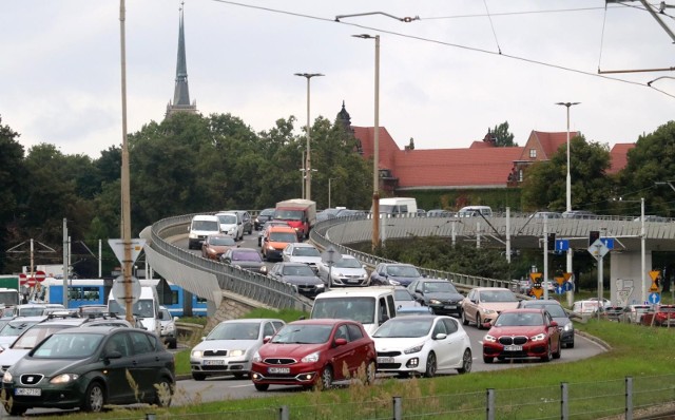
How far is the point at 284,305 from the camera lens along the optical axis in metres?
52.5

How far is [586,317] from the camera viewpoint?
2057 inches

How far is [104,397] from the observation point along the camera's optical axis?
864 inches

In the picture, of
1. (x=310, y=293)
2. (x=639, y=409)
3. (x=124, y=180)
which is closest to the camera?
(x=639, y=409)

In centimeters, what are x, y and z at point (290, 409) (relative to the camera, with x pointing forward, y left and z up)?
(1512, 49, -209)

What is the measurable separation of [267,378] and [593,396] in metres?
7.58

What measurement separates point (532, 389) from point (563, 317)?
82.2 feet

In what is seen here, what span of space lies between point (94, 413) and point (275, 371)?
6.12 metres

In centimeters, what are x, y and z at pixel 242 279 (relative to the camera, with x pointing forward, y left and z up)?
(5816, 383, -277)

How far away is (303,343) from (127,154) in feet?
46.8

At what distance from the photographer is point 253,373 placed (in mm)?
26812

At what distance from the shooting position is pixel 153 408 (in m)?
17.0

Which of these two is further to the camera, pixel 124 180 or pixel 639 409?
pixel 124 180

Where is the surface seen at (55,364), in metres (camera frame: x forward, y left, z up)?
(21.72, 4.23, -2.32)

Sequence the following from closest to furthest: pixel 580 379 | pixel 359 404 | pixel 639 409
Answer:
pixel 359 404, pixel 639 409, pixel 580 379

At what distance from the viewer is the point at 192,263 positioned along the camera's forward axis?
6694 cm

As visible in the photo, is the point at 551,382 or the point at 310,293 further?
the point at 310,293

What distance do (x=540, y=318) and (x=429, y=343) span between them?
7.65 m

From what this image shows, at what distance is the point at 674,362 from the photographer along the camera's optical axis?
3231 cm

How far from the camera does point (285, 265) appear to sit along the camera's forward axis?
58188 mm

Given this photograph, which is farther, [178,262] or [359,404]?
[178,262]

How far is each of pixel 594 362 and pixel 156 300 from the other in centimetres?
2456

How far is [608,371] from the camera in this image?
28562 millimetres
